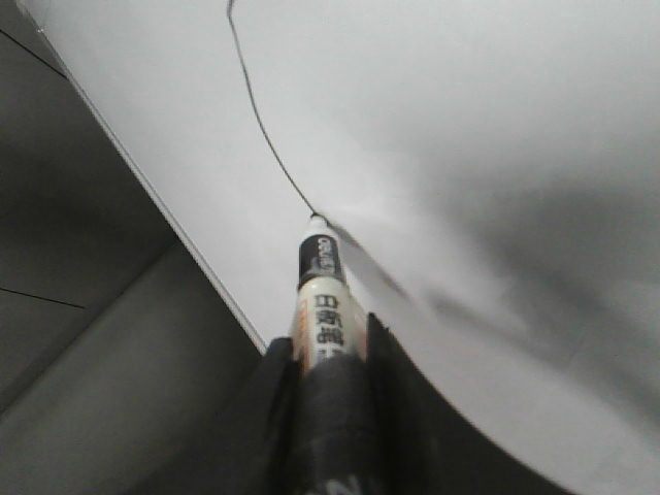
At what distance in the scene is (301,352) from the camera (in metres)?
0.10

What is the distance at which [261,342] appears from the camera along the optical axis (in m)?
0.38

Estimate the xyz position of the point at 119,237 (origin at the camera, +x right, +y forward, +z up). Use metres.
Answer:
(-0.474, 1.165, -0.005)

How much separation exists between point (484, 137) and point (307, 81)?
71 mm

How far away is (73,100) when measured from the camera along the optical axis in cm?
86.0

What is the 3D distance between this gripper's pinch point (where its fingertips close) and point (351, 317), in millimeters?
14

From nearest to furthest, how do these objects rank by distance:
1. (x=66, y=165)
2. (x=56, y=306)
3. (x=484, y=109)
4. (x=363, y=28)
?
1. (x=484, y=109)
2. (x=363, y=28)
3. (x=66, y=165)
4. (x=56, y=306)

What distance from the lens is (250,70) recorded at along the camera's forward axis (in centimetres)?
19.5

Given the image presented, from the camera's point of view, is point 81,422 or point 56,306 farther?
point 81,422

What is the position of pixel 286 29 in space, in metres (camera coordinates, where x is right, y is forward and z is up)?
(-0.013, 0.163, 0.066)

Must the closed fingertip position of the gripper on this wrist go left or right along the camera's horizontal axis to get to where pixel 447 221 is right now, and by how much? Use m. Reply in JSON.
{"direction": "right", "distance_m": 0.030}

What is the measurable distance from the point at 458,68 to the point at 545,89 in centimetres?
2.2

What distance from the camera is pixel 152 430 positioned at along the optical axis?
1.19m

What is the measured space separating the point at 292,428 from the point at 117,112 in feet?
1.35

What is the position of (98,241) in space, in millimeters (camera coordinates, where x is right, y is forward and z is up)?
(-503, 1126, -14)

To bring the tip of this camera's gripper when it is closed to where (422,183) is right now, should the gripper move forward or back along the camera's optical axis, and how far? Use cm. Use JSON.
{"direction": "forward", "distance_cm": 2.5}

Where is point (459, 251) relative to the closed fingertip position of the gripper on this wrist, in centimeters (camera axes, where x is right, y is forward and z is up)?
(3.4, 2.5, 2.8)

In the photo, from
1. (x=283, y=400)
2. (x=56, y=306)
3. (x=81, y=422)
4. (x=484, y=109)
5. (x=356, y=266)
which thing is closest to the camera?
(x=283, y=400)

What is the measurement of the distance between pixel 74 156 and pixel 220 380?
57.7cm

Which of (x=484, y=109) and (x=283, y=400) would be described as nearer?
(x=283, y=400)

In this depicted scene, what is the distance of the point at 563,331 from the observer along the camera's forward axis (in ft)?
0.41

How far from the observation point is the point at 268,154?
8.49 inches

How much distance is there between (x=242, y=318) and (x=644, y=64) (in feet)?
1.13

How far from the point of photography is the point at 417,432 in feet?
0.24

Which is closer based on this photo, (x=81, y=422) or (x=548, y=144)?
(x=548, y=144)

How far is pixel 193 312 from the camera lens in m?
1.25
